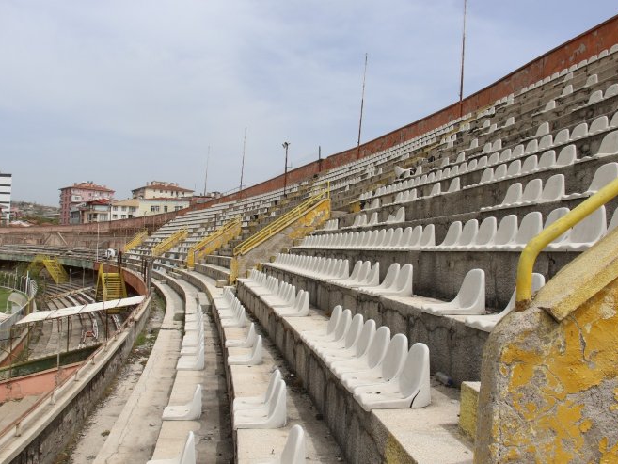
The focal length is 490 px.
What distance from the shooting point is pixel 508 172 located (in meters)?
5.73

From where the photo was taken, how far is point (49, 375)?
8752 mm

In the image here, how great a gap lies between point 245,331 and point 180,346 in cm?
214

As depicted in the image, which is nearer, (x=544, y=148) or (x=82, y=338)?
(x=544, y=148)

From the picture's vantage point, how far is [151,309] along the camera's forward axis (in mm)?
11955

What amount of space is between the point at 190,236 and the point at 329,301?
2161 cm

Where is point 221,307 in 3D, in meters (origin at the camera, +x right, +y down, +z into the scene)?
(-1.38, 1.18, 7.71)

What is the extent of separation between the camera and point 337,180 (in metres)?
18.4

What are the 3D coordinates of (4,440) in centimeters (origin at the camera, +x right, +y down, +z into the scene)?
(-313, 214, 499)

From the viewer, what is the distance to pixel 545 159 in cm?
533

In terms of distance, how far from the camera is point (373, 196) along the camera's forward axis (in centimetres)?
1087

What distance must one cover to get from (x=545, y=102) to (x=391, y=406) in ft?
29.6

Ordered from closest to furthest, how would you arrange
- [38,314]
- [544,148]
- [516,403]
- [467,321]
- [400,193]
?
[516,403] < [467,321] < [544,148] < [400,193] < [38,314]

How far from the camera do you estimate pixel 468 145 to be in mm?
10478

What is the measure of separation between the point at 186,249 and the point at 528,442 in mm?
21339

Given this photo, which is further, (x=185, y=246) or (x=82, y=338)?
(x=185, y=246)

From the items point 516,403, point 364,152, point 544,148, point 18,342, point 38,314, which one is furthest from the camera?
point 364,152

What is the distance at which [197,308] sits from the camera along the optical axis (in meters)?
9.28

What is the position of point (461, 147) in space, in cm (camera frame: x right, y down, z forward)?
(330, -183, 1073)

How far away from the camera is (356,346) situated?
3.01m

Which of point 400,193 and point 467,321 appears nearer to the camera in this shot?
point 467,321

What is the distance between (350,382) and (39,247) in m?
41.2

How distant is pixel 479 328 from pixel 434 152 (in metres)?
10.6
